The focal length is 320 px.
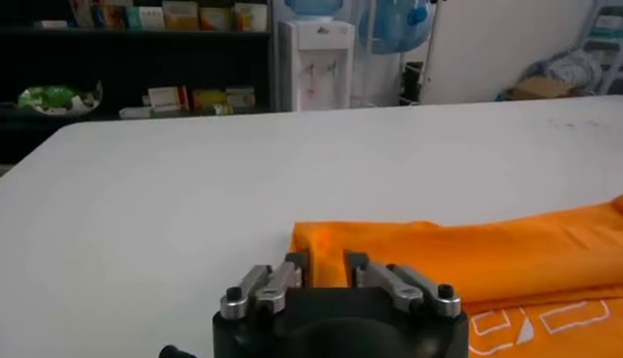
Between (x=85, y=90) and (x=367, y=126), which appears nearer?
(x=367, y=126)

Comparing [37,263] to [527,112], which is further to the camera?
[527,112]

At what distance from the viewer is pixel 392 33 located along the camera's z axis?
1444 mm

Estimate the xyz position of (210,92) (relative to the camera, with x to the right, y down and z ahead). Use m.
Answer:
(-0.517, -0.467, 1.639)

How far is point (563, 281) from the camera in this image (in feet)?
0.791

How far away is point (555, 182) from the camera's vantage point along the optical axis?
15.45 inches

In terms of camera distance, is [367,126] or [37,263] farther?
[367,126]

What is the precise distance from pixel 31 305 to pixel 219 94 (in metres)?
1.546

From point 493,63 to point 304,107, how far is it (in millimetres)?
1388

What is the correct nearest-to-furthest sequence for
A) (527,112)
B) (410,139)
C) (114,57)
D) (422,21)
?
(410,139) < (527,112) < (422,21) < (114,57)

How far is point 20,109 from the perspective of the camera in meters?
1.327

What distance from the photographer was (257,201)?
338mm

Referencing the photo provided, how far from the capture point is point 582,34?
2131 millimetres

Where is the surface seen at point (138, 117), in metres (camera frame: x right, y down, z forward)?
(-0.804, -0.311, 1.482)

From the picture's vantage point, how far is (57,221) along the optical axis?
29.9cm

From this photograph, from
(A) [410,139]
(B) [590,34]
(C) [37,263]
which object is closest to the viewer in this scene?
(C) [37,263]

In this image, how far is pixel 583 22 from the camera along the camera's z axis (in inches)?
82.28

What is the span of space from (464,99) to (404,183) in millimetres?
2087

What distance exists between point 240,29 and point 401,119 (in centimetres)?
116.9

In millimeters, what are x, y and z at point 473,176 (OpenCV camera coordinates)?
(202, -10, 399)

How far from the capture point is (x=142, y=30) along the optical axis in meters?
1.427

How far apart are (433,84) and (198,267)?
2.111 metres

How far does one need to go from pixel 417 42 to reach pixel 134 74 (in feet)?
4.479
